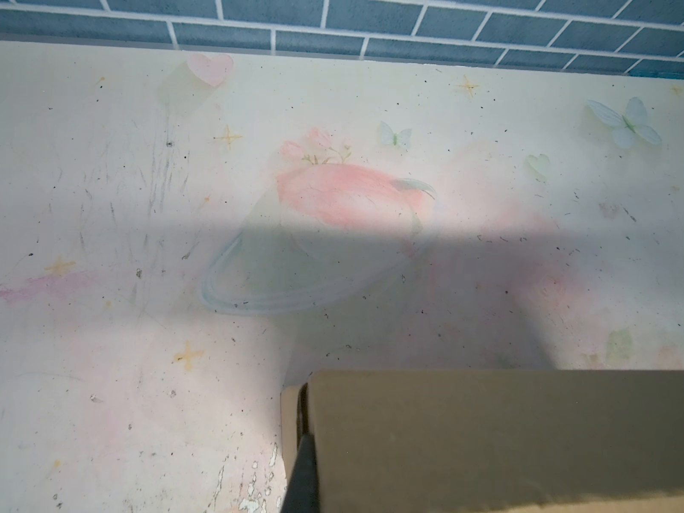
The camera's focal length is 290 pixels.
(1) What's the distance to point (427, 95) from the camera position?
1: 19.7 cm 2: 41.0 cm
Solution: 2
(2) I want to know how far point (577, 190) is from the camera.
1: 41.1 cm 2: 115.6 cm 3: 193.9 cm 4: 69.0 cm
Solution: 1
(3) quick q: point (211, 233) under 20 cm from the cam?
1: No 2: Yes
Solution: 1
(4) how far away is point (396, 239) from the camera in this shot
1: 32.4 cm 2: 21.2 cm
Solution: 1
(5) Give me the range from the camera to point (47, 47).
1: 30.8 cm 2: 15.2 cm
Solution: 1
(6) Which of point (554, 60) and point (210, 279) is at the greater distance from the camera?
1: point (554, 60) 2: point (210, 279)
Solution: 1
(7) How far is it from point (427, 95) over to point (210, 279)?
1: 35.3 cm 2: 18.6 cm
Solution: 1
